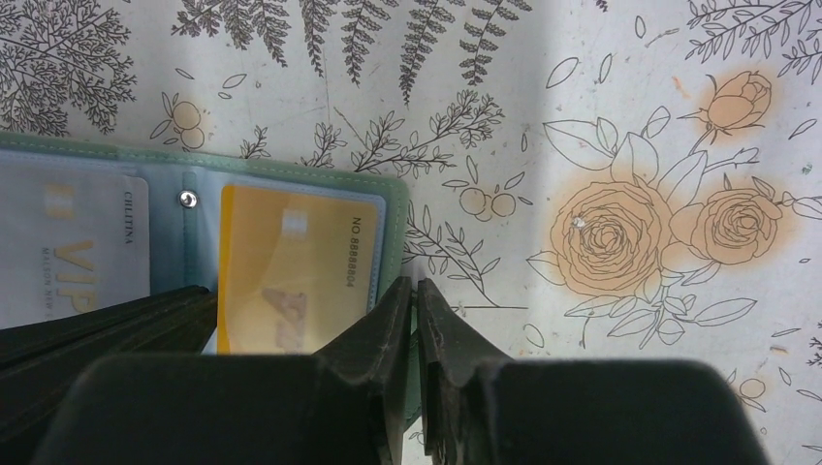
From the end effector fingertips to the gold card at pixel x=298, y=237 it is 0.04 m.
